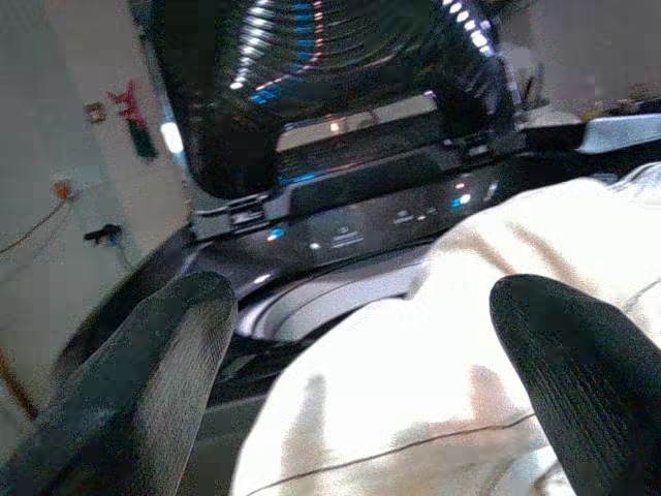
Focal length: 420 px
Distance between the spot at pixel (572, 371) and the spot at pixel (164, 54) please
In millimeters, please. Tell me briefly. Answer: About 568 millimeters, straight-line.
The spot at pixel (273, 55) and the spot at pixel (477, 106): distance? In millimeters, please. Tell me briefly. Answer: About 279 millimeters apart.
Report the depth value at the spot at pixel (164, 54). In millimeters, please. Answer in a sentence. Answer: The camera is 510 millimeters from the spot at pixel (164, 54).
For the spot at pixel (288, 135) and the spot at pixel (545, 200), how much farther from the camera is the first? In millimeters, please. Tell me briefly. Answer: 343 millimeters farther.
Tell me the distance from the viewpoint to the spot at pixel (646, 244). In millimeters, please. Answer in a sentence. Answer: It's 146 millimeters away.
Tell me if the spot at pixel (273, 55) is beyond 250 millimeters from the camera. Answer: Yes
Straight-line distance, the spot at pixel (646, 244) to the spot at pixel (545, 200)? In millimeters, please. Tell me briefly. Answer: ~50 millimeters
